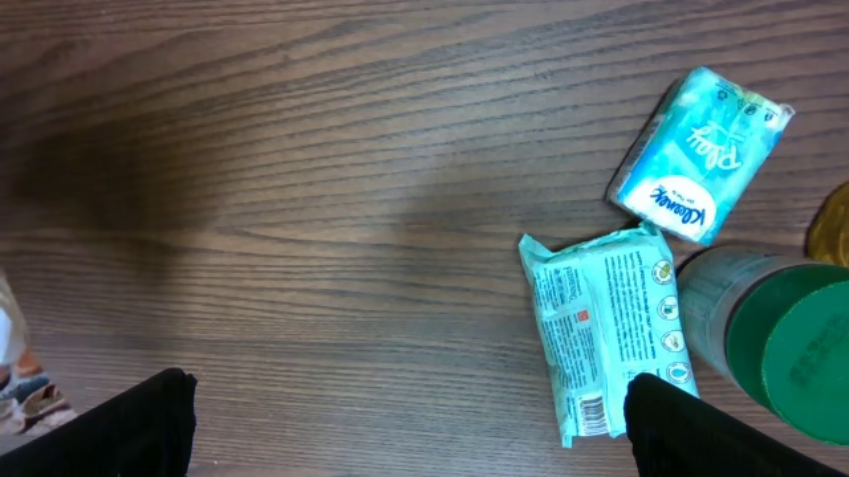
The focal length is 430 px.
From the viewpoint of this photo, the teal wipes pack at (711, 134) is 20.4 cm away.
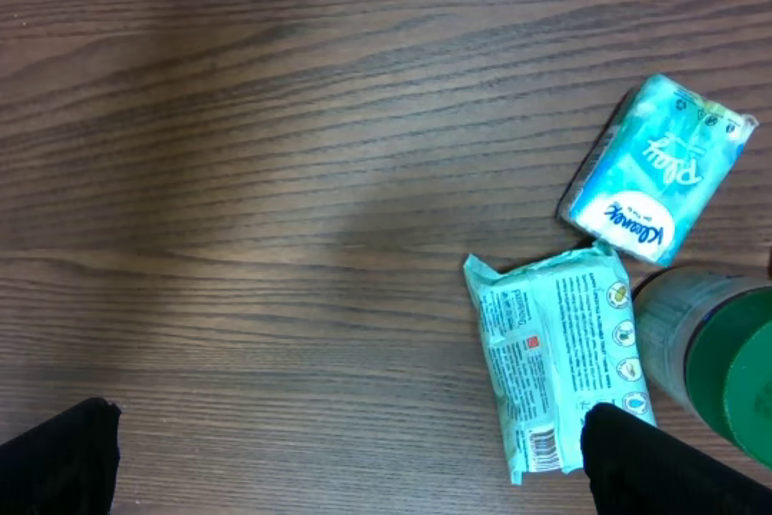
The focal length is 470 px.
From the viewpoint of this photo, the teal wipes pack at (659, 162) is 20.7 cm away.
